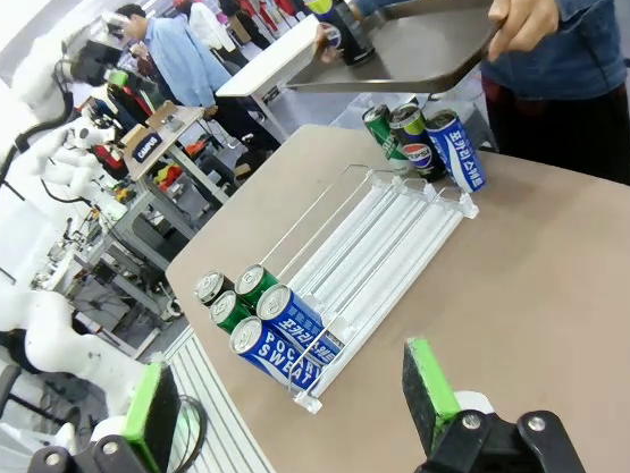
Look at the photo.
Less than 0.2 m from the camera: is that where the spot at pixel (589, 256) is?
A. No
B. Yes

A

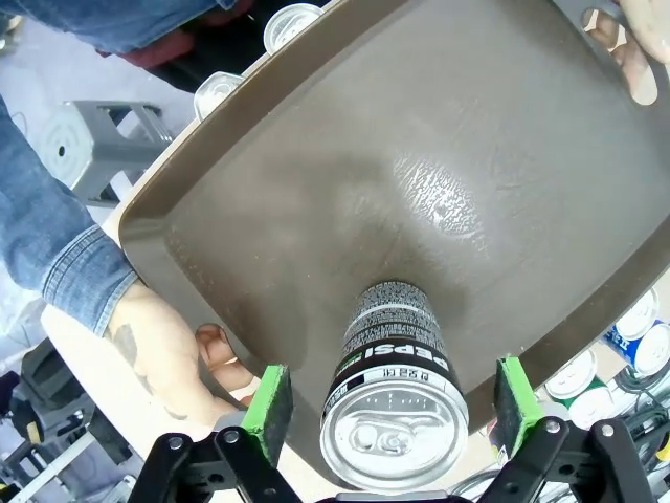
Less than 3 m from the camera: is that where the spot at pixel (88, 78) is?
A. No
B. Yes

B

